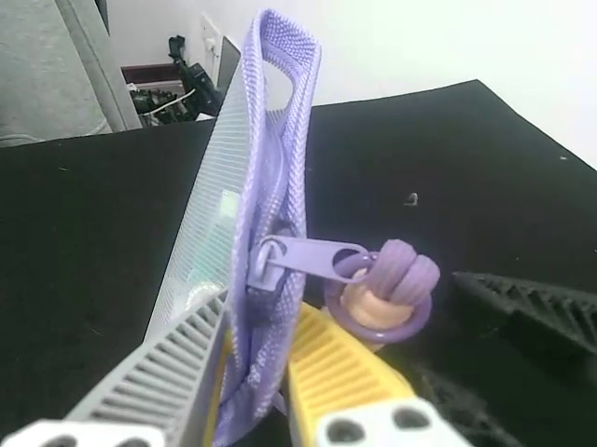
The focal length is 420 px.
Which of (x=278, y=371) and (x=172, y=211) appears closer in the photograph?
(x=278, y=371)

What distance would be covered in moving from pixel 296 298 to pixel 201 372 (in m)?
0.029

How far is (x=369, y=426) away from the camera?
0.076 m

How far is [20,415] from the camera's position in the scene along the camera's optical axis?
0.243 metres

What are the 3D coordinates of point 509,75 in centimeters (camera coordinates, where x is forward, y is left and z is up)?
(53.1, -27.6, 17.7)

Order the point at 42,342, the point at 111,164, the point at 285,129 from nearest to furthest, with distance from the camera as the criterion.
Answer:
the point at 285,129 → the point at 42,342 → the point at 111,164

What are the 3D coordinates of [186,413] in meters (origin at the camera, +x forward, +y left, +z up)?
(0.084, 0.020, -0.039)

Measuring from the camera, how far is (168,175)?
0.391 meters

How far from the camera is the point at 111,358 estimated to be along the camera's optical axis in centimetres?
27.4

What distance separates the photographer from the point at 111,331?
0.939ft

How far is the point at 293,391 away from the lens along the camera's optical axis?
0.096m

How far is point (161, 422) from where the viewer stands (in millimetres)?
81

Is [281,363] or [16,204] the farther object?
[16,204]

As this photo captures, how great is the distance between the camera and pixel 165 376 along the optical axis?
9.2cm

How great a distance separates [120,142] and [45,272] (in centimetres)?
15.2

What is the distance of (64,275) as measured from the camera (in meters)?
0.307

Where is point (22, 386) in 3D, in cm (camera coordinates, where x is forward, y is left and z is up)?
(25.4, 15.9, -10.1)

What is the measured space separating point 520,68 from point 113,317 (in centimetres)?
52.5

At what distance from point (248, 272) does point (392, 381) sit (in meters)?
0.043

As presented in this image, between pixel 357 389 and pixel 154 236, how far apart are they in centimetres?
28.3

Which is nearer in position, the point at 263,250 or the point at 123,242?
the point at 263,250

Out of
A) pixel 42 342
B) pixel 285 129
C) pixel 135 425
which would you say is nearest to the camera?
pixel 135 425
